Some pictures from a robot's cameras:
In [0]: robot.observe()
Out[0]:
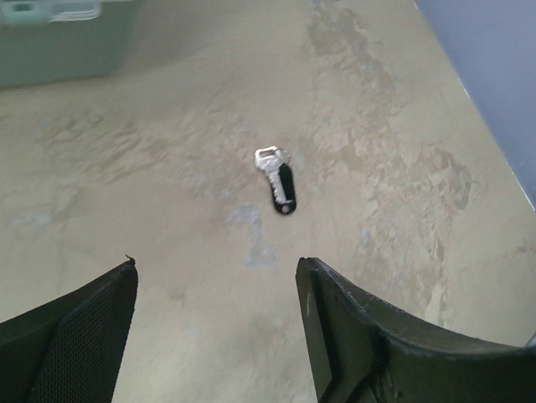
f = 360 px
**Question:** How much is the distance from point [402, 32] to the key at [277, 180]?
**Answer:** 26.8 cm

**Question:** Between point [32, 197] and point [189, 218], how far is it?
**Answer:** 11.4 cm

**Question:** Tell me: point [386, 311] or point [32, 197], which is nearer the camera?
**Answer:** point [386, 311]

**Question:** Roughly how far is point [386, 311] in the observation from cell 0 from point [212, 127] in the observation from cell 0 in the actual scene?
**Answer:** 25.0 cm

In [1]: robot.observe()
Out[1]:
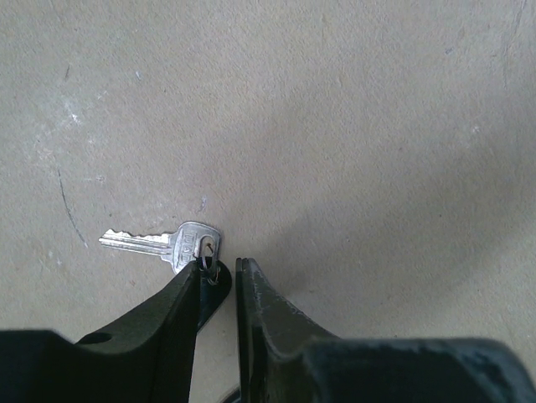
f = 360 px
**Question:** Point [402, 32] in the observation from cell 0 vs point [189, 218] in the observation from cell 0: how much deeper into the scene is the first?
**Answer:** 15.7 cm

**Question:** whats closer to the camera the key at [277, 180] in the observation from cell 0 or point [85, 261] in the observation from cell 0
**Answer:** point [85, 261] in the observation from cell 0

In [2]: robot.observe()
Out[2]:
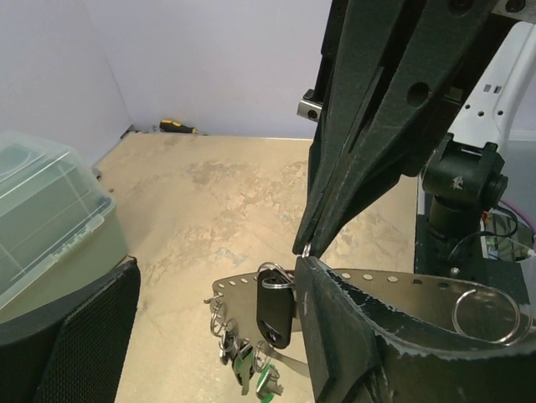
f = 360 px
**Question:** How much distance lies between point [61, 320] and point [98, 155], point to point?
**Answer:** 91.0 cm

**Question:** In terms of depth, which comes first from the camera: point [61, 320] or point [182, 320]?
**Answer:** point [61, 320]

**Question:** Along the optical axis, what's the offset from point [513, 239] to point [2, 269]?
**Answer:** -10.5 cm

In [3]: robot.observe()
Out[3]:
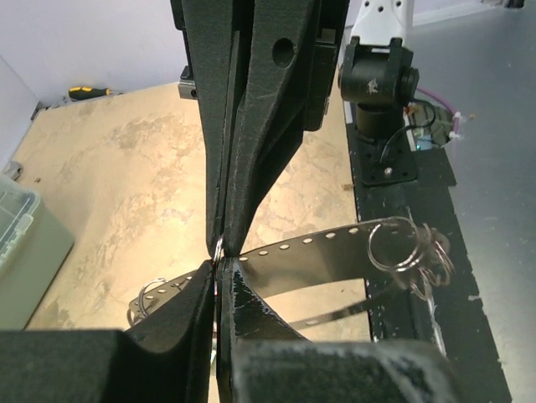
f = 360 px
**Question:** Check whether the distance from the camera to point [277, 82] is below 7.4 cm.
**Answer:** nope

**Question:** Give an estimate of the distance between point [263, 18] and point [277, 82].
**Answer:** 2.1 cm

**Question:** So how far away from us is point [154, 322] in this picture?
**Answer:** 8.3 cm

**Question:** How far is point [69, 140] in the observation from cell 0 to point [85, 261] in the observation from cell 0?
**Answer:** 9.2 cm

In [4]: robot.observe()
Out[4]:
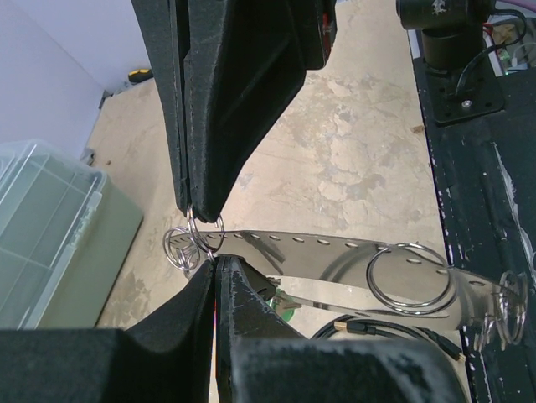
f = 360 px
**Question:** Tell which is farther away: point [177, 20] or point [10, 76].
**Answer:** point [10, 76]

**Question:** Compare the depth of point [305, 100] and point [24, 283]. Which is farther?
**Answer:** point [305, 100]

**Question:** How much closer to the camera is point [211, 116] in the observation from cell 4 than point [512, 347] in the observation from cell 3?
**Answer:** 23.1 cm

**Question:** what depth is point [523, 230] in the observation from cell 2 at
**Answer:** 52.1 cm

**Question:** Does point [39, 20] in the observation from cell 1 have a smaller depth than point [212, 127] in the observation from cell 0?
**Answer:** yep

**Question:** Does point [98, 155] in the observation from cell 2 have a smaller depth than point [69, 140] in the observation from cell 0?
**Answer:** nope

